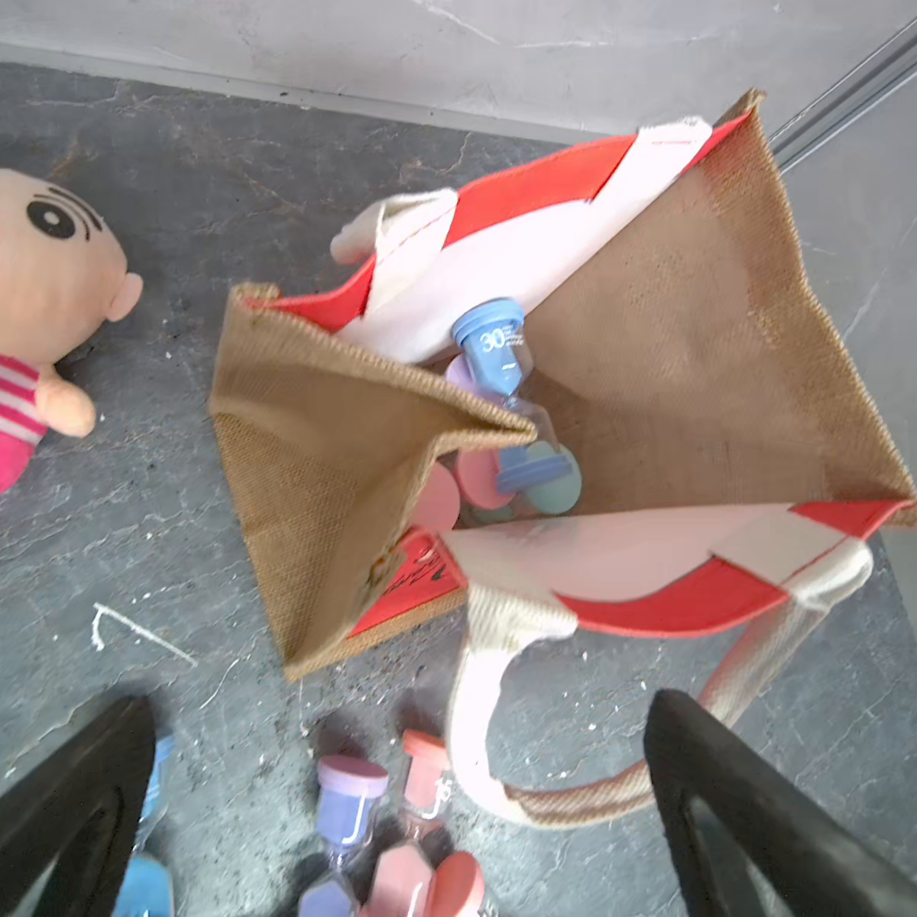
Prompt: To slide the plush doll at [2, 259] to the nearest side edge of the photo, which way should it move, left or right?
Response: left

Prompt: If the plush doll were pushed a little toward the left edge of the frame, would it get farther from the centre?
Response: yes

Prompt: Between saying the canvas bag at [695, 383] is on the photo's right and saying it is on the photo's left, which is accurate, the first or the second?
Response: the first

